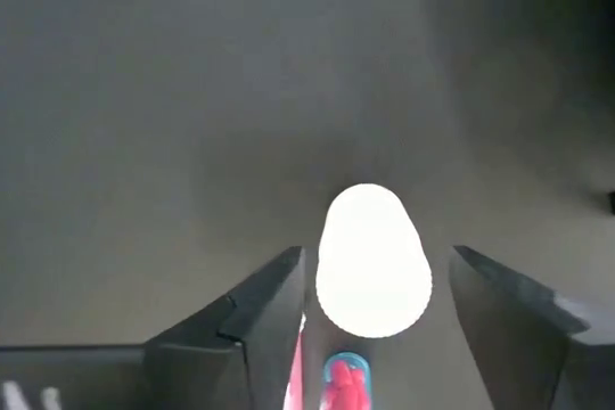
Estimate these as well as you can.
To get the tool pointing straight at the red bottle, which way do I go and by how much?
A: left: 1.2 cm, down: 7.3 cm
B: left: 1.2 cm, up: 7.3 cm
A: left: 1.2 cm, down: 7.3 cm
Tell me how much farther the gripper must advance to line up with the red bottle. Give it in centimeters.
2.5 cm
